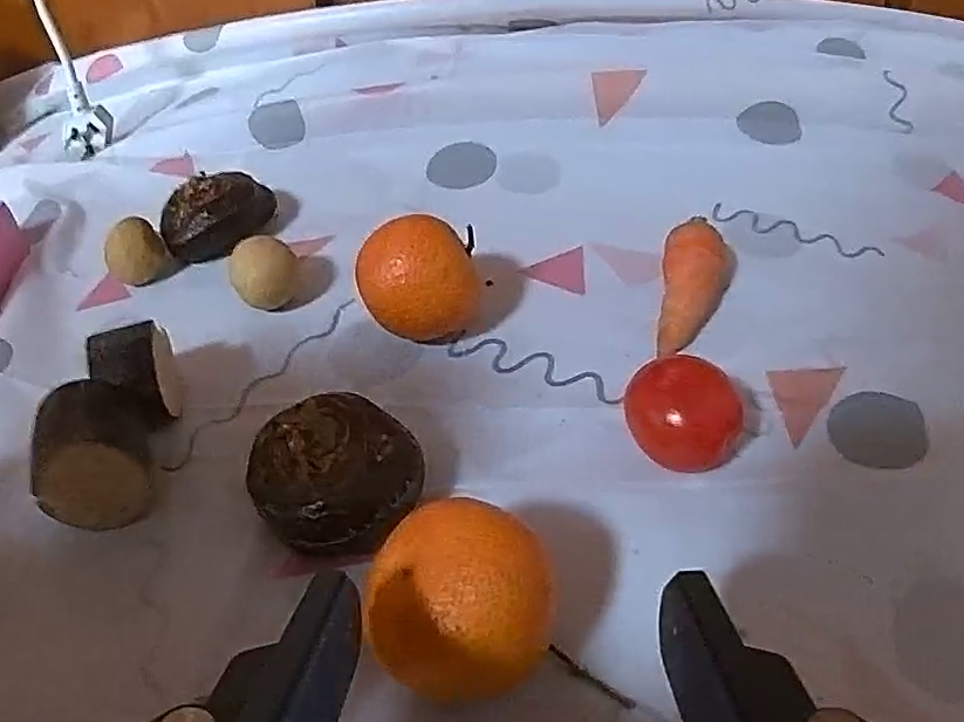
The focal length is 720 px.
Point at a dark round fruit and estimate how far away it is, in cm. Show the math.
Pixel: (337, 472)
Edge pixels: (273, 532), (390, 415)
Span in the image = √((390 − 273)² + (532 − 415)²) = 165 px
Physical span ≈ 4.0 cm
Depth = focal length × physical span / span in the image = 720 × 4.0 / 165 = 17.5 cm
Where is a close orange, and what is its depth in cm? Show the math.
Pixel: (462, 582)
Edge pixels: (459, 497), (459, 701)
Span in the image = 701 − 497 = 204 px
Physical span ≈ 3.9 cm
Depth = focal length × physical span / span in the image = 720 × 3.9 / 204 = 13.8 cm
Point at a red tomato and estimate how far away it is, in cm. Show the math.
Pixel: (683, 407)
Edge pixels: (624, 413), (744, 413)
Span in the image = 744 − 624 = 120 px
Physical span ≈ 3.0 cm
Depth = focal length × physical span / span in the image = 720 × 3.0 / 120 = 18.0 cm
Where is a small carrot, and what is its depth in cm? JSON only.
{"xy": [696, 260], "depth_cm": 22.0}
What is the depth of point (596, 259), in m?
0.248
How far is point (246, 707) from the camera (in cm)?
7.9
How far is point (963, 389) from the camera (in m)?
0.187
